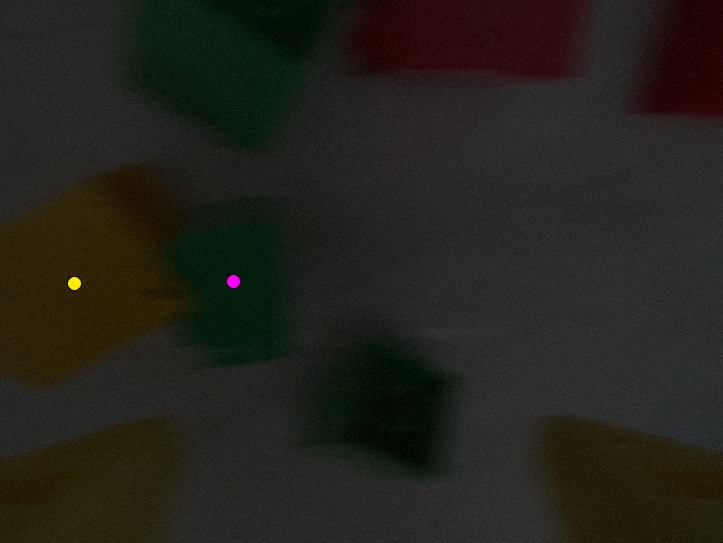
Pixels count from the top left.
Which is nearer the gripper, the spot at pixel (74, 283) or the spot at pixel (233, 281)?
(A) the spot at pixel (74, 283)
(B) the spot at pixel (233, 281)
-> (B) the spot at pixel (233, 281)
